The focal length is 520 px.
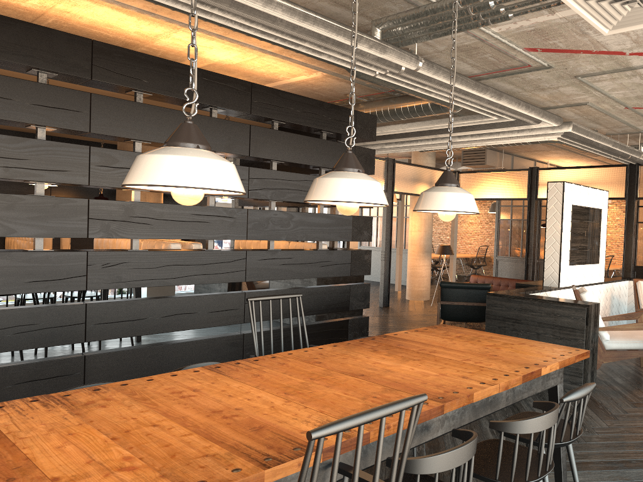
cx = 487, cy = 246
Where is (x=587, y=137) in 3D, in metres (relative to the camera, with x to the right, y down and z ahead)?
(1.25, -1.37, 6.54)

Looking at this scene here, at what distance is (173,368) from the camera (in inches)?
172

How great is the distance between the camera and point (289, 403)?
195 cm

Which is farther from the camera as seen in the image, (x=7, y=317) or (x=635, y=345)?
(x=635, y=345)

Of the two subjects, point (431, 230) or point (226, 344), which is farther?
point (431, 230)

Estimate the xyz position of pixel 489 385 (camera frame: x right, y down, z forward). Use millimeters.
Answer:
(12, 610, 2283)

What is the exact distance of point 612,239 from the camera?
14152mm

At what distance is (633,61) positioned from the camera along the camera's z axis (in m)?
4.84

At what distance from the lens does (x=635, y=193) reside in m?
8.85

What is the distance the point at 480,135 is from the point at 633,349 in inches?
133

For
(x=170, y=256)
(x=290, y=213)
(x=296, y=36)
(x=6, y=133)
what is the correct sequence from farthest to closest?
(x=6, y=133) → (x=290, y=213) → (x=170, y=256) → (x=296, y=36)

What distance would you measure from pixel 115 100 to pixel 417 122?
10.5 ft

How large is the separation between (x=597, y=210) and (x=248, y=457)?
20.1 feet

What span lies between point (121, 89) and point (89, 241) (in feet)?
19.8

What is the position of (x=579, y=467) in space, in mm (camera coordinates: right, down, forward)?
(590, 1396, 3298)

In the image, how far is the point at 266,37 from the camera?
140 inches

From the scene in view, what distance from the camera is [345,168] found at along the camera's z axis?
2.21 m

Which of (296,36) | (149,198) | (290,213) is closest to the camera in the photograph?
(296,36)

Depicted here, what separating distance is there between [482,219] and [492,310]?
1136cm

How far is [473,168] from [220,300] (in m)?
7.46

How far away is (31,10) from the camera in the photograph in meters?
4.22

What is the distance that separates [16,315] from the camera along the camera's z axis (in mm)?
3537

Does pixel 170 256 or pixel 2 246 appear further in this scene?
pixel 2 246
